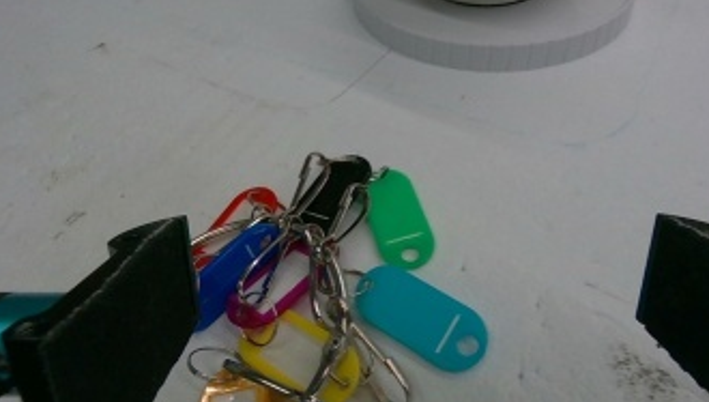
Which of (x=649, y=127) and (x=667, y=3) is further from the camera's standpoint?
(x=667, y=3)

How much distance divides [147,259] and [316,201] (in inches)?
4.43

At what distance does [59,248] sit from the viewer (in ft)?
0.63

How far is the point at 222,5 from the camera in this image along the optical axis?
12.53 inches

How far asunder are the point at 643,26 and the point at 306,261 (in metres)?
0.23

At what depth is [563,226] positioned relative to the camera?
177mm

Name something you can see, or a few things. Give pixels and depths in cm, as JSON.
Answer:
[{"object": "key tags", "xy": [331, 280], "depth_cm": 15.6}]

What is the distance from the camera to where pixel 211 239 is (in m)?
0.18

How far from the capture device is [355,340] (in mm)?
148

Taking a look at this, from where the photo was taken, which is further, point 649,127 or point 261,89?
point 261,89

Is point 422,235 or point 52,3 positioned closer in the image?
point 422,235

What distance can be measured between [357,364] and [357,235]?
2.25 inches

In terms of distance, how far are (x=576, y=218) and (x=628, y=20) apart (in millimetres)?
151

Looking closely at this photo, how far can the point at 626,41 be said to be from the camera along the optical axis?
25.2 centimetres

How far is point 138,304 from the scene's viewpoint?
2.77 inches

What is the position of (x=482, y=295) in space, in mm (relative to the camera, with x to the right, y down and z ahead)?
(45, 33, 162)

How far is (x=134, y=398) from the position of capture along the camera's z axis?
6.8 centimetres

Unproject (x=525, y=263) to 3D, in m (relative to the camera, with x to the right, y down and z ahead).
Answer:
(0.062, 0.023, 0.168)
